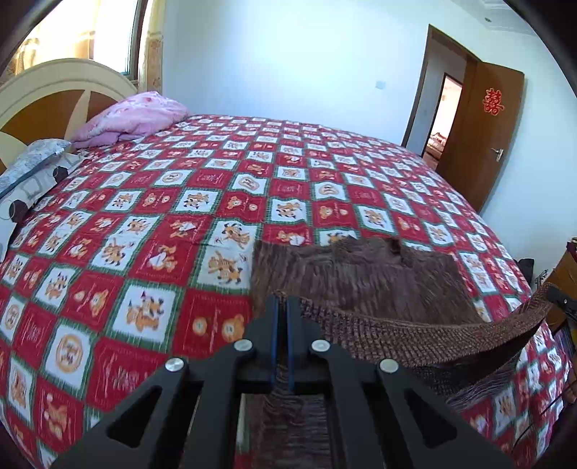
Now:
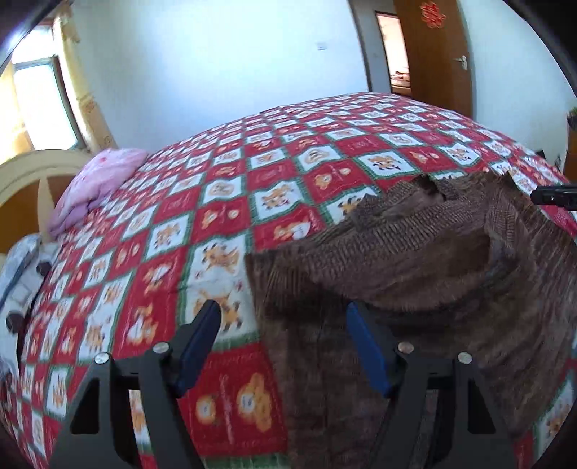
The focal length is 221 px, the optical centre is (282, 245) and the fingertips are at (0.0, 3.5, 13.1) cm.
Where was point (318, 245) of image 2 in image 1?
[305, 255]
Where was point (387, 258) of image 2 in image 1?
[342, 284]
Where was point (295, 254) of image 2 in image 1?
[288, 254]
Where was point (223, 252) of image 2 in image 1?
[239, 232]
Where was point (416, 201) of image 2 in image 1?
[379, 254]
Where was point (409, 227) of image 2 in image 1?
[365, 269]
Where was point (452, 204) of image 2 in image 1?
[403, 267]
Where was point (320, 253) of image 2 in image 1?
[303, 261]
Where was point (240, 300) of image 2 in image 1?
[243, 267]
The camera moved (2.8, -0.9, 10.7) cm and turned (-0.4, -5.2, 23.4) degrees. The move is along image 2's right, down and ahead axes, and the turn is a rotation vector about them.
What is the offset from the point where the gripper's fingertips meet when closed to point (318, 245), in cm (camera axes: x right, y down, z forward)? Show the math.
In image 1: (305, 255)
Lens distortion: small
With the camera's turn undone = (305, 255) rotated by (0.4, 5.2, -23.4) degrees = (327, 239)
Shift in x = 327 - 318 = 9 px, too small to triangulate
Depth by eye ≈ 21.6 cm
Right of the camera ≈ 3.7 cm
Down from the camera ≈ 0.0 cm
From the fingertips = (right, down, depth) - fingertips = (3.7, 0.0, 21.6) - (0.0, 3.5, 13.1) = (3.7, -3.5, 8.5) cm
Between the fingers? no
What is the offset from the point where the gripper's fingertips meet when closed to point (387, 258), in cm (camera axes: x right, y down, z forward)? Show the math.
In image 1: (342, 284)
Lens distortion: too large to triangulate
Depth by eye ≈ 17.2 cm
Right of the camera ≈ 9.0 cm
Down from the camera ≈ 1.1 cm
From the fingertips = (right, down, depth) - fingertips = (9.0, 1.1, 17.2) - (0.0, 3.5, 13.1) = (9.0, -2.4, 4.1) cm
Between the fingers? no
